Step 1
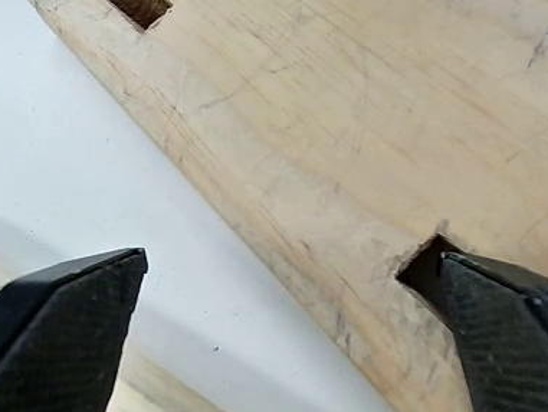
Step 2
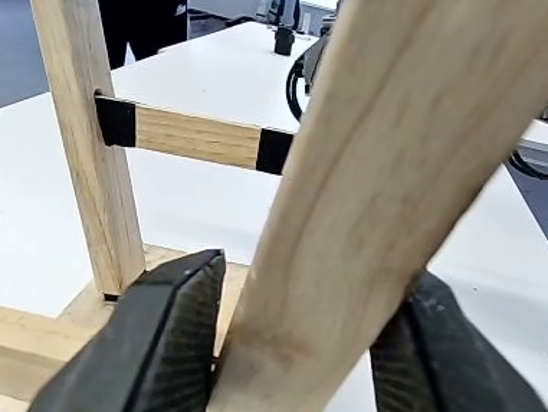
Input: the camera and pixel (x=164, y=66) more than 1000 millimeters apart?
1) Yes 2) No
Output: 2
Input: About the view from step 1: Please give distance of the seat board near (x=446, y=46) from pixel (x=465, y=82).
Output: 11 millimeters
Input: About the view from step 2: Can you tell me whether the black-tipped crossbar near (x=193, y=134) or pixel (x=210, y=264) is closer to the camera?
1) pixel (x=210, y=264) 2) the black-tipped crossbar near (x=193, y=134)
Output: 1
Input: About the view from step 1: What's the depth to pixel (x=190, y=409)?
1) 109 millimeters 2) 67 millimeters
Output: 1
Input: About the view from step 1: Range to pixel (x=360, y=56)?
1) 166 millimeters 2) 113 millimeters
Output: 2
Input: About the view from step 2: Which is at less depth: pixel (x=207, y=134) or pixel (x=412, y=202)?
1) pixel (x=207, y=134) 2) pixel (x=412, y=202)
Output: 2
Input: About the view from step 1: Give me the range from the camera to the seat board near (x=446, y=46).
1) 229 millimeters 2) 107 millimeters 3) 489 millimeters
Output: 2
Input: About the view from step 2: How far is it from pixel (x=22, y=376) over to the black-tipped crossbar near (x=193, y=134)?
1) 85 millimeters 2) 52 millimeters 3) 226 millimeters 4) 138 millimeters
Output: 4
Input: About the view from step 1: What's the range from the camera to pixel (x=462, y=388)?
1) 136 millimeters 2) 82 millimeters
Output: 2
